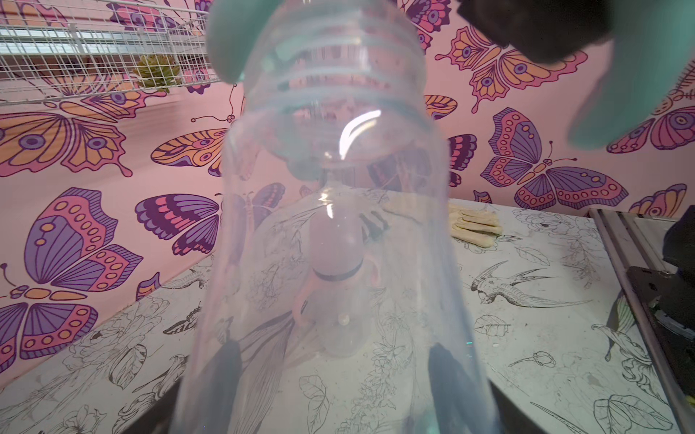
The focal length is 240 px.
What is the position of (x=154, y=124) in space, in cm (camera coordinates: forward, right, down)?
(46.7, -34.6, -15.8)

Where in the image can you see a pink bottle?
(339, 260)

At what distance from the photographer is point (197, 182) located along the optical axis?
547mm

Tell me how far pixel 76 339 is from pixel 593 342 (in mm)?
773

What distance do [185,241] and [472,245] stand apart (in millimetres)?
610

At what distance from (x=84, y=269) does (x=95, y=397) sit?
19.9 centimetres

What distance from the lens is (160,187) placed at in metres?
0.488

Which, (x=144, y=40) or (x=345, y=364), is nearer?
(x=345, y=364)

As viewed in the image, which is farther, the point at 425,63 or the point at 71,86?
the point at 425,63

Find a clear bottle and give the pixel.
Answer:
[339, 181]

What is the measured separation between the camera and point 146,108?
0.453m

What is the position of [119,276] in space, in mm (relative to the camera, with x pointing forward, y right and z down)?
(450, -399, 111)

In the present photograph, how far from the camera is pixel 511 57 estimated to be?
51.7cm

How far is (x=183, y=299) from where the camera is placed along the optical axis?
45.0cm

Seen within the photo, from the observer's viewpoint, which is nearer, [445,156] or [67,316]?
[67,316]

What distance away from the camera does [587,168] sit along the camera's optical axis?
524 millimetres

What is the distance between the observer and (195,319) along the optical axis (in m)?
0.409

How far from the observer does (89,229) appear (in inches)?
16.08

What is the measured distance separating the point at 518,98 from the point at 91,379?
894mm
